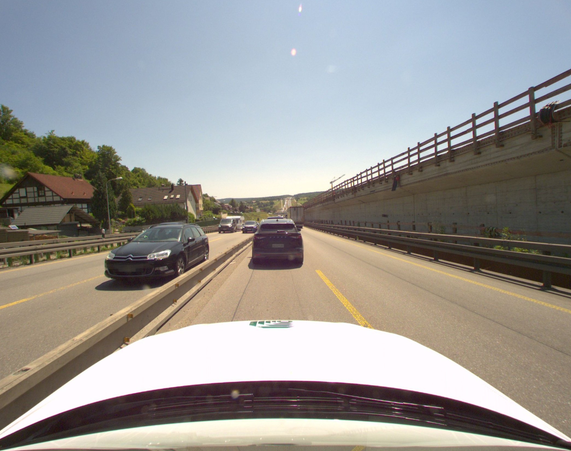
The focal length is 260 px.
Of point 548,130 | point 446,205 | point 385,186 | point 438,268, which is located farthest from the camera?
point 385,186

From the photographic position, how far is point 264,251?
8.55 metres

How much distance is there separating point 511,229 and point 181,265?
11112 mm

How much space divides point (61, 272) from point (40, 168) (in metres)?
72.0

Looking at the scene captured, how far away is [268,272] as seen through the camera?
785 centimetres

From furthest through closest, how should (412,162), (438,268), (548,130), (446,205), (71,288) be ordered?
1. (412,162)
2. (446,205)
3. (548,130)
4. (438,268)
5. (71,288)

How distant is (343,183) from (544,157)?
78.2ft

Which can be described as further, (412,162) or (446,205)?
(412,162)

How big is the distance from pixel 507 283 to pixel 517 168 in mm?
6722

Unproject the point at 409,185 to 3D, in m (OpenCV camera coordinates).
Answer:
(8.00, -2.59, 17.82)

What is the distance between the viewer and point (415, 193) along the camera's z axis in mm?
18957

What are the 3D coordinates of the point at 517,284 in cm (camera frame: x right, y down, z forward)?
(517, 131, 638)

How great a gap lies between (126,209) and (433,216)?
1992 inches

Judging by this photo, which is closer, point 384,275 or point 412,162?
point 384,275

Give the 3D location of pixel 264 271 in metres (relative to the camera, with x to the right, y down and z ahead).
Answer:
(-0.69, 1.37, 8.01)

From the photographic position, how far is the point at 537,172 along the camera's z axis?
10.5 m

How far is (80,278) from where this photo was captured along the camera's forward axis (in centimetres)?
704

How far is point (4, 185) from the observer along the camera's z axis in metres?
48.6

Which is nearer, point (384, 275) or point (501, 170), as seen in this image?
point (384, 275)

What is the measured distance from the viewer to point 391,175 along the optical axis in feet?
66.3

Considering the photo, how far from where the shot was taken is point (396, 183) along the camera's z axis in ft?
61.6

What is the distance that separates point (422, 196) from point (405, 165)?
235 cm

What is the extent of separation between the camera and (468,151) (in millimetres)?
12514
